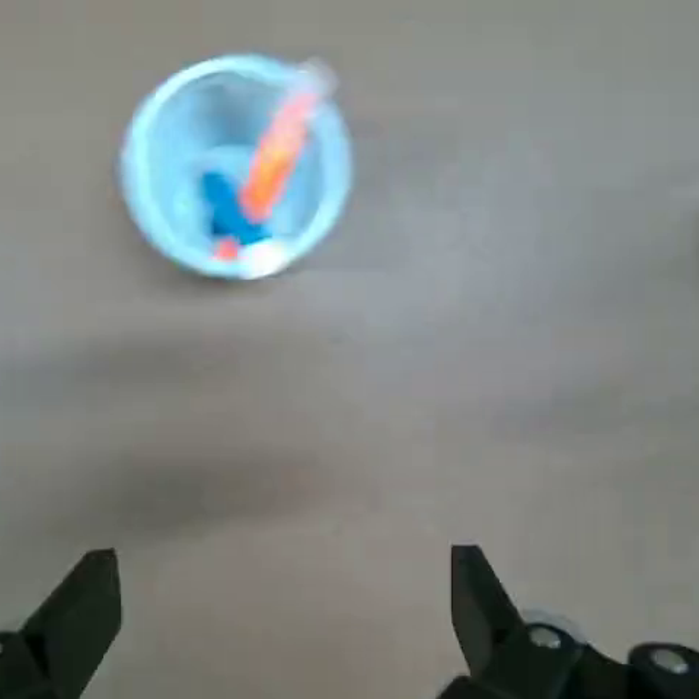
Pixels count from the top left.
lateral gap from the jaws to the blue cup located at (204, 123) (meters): 0.05 to the left
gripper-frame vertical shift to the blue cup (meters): 0.15 up
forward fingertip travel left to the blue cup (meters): 0.13
